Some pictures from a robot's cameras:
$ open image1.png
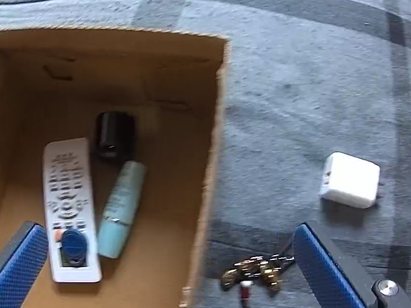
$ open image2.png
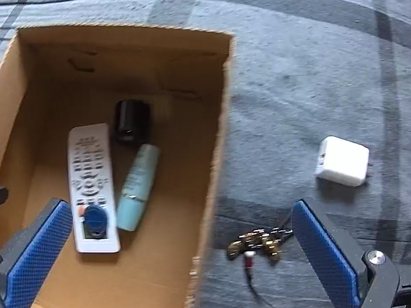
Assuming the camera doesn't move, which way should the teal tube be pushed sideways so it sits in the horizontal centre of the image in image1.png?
Right

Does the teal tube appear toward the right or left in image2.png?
Left

